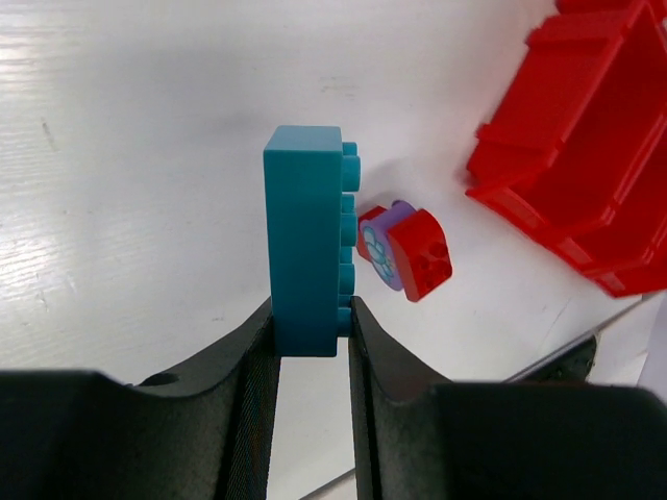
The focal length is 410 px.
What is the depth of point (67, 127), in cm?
21.1
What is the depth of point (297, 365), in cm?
35.0
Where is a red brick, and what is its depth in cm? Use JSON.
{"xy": [417, 250], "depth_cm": 26.6}
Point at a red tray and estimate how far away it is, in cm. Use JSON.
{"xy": [584, 156], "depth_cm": 38.5}
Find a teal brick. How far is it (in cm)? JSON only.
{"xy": [305, 240], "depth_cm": 11.2}
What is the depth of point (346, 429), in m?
0.413
